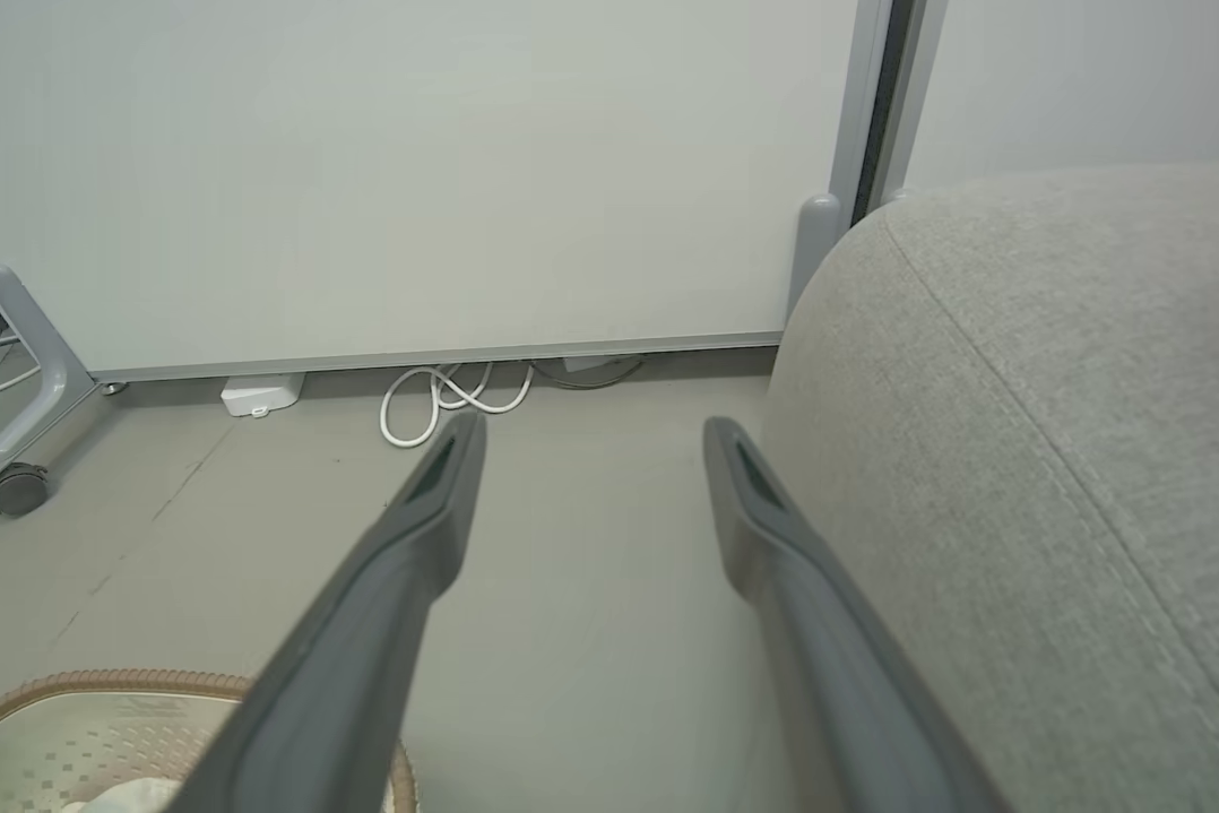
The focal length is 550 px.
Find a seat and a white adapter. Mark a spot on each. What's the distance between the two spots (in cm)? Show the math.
Seat: at (1068, 397), depth ≈ 16.0 cm
White adapter: at (261, 395), depth ≈ 74.8 cm
Difference in the image plane ≈ 60.1 cm
Depth difference = 74.8 - 16.0 = 58.8 cm
Distance = sqrt(difference in the image plane^2 + depth difference^2) = sqrt(60.1^2 + 58.8^2) = 84.1 cm
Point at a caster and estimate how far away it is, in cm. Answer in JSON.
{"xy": [17, 489], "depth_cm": 62.6}
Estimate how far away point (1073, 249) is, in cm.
20.6
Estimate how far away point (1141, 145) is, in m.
0.514
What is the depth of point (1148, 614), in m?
0.116
